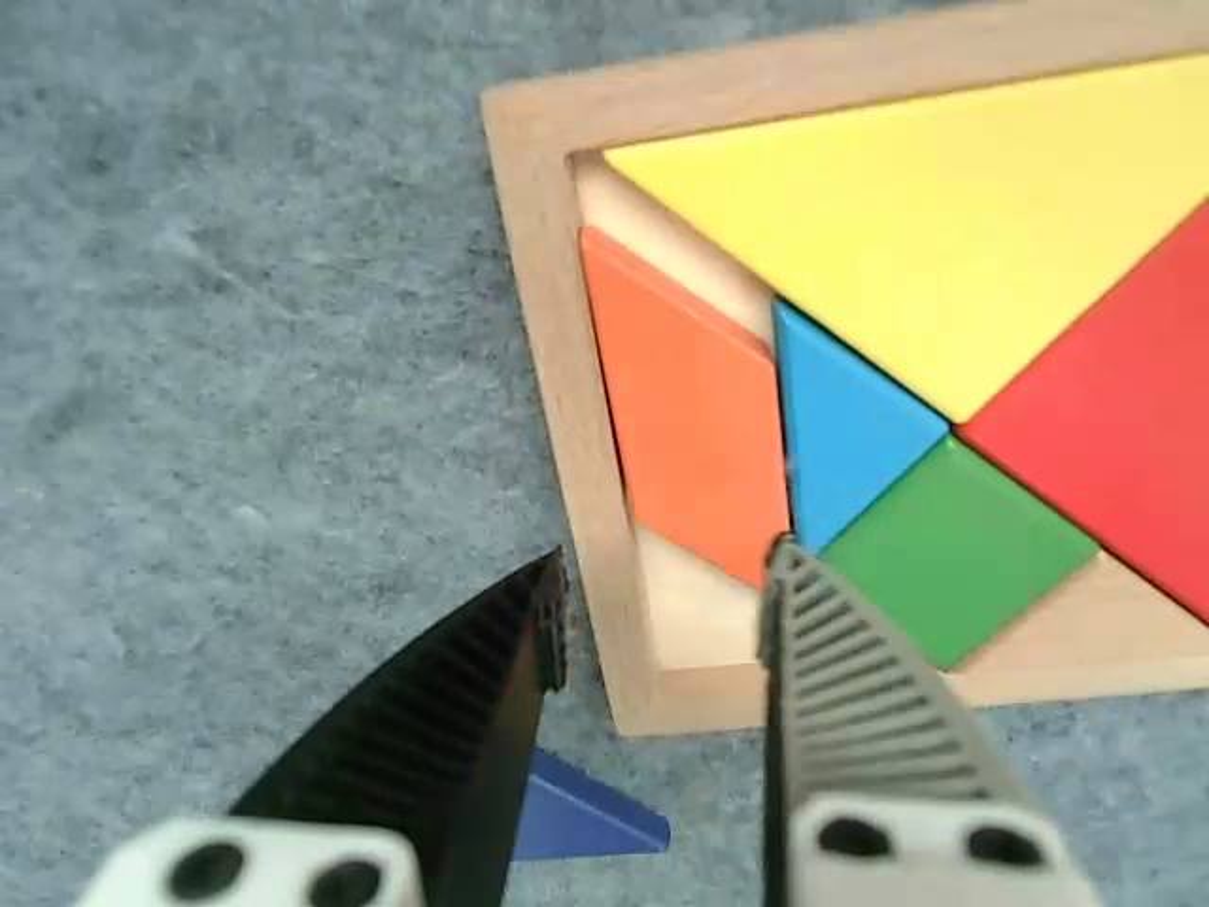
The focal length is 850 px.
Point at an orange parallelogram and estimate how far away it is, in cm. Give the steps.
Position in the image: (690, 426)
Edge pixels: (612, 416), (775, 387)
Size in pixels = √((775 - 612)² + (416 - 387)²) = 166 px
Physical size ≈ 2.6 cm
Depth = focal length · physical size / size in pixels = 850 · 2.6 / 166 = 13.3 cm
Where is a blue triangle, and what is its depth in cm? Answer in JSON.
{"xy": [851, 426], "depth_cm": 13.2}
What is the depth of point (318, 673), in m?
0.18
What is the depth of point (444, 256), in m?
0.13
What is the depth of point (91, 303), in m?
0.14
